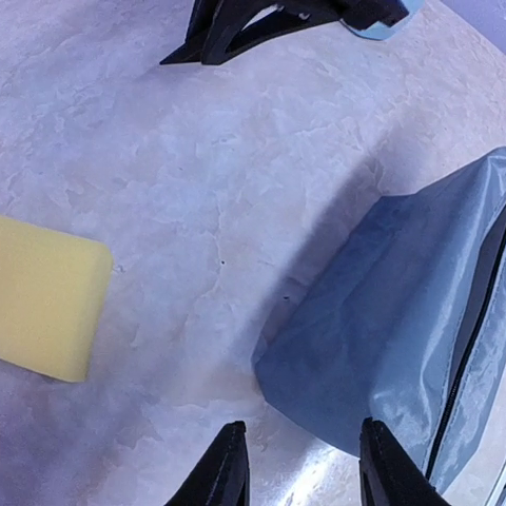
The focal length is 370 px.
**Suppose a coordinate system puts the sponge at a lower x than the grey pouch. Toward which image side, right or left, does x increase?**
right

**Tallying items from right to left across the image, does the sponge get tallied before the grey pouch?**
no

